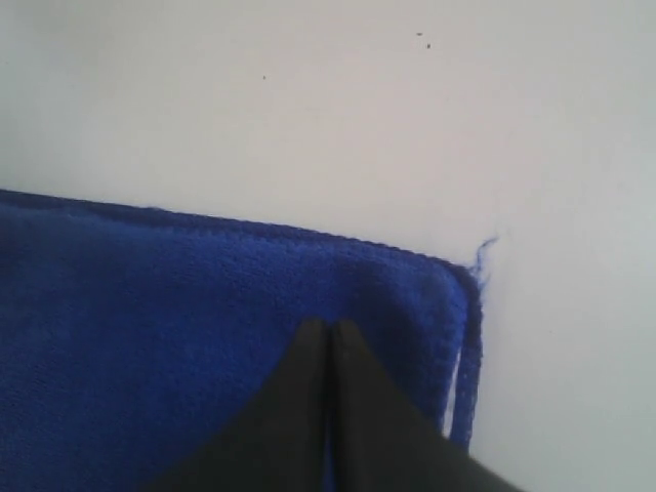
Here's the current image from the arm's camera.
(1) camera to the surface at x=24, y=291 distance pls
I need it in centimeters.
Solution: 16.8 cm.
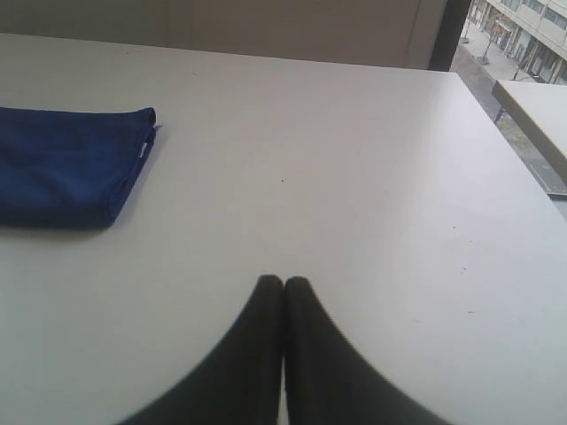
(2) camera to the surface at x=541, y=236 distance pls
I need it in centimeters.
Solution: 39.4 cm.
